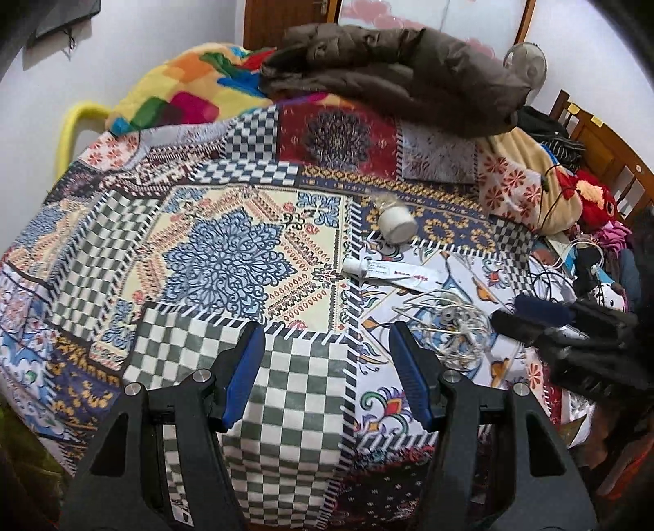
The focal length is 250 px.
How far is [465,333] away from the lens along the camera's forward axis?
21.0 centimetres

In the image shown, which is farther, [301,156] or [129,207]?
[301,156]

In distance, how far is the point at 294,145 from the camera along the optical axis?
390 millimetres

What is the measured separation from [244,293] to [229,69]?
0.662m

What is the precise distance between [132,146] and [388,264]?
616mm

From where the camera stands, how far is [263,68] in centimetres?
44.1

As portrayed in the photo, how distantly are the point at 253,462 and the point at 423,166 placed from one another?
45.2 centimetres

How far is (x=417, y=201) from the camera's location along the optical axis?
313mm

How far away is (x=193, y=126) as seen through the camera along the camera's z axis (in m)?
0.411

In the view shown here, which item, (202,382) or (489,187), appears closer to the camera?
(202,382)

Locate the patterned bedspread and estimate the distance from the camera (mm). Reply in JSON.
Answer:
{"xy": [229, 262], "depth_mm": 228}

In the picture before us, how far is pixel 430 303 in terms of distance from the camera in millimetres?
226

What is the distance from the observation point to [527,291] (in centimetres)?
35.1

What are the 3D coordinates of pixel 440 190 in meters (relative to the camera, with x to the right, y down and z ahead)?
(0.196, -0.127, 0.391)

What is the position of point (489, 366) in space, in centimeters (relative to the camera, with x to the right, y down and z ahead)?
(15.6, 10.0, 19.2)

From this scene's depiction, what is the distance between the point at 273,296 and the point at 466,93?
15.03 inches

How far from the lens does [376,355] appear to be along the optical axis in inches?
7.60
